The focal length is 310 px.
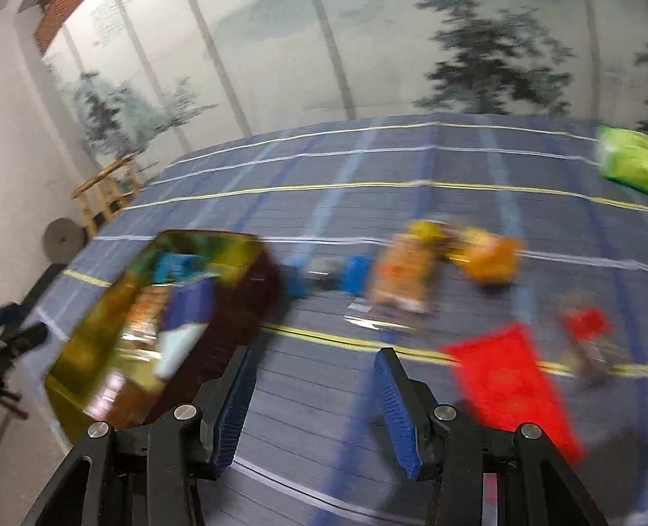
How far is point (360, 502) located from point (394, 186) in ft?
1.072

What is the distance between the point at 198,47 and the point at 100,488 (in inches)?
58.88

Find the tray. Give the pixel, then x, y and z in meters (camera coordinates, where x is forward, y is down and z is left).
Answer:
[80, 336], at (0.241, 0.076, 0.259)

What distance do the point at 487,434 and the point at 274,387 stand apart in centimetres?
16.4

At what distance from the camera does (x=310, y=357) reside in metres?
0.217

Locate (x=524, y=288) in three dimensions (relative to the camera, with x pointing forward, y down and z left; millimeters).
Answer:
(206, 19, -161)

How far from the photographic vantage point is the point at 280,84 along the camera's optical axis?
42.31 inches

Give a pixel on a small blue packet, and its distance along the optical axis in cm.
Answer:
(352,271), 25.3 cm

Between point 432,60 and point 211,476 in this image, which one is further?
point 432,60

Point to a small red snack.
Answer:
(587,326)

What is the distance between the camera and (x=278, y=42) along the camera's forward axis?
36.89 inches

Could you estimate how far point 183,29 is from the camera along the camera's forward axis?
0.958 m

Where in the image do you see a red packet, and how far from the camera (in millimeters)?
(511, 380), 150 millimeters

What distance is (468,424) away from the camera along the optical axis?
0.229 feet

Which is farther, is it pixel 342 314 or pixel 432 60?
pixel 432 60

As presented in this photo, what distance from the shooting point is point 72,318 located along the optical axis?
35.1 centimetres

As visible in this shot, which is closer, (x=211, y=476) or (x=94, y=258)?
(x=211, y=476)

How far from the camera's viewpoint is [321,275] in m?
0.258

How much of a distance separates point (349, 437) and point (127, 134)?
208.2cm

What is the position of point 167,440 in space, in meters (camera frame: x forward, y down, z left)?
(0.060, 0.045, 0.039)

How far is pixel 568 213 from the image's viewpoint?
248mm
